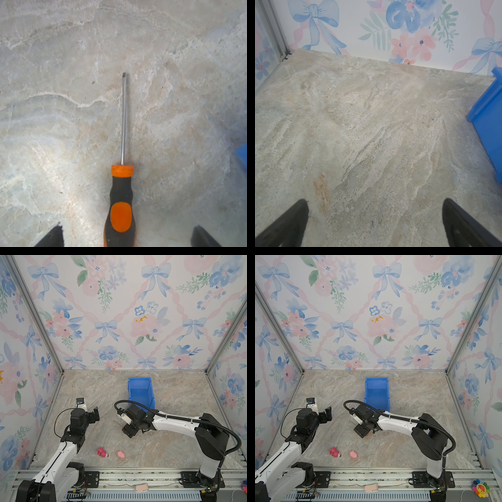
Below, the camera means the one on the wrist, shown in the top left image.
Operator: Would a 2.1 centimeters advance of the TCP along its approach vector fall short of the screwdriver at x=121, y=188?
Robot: yes
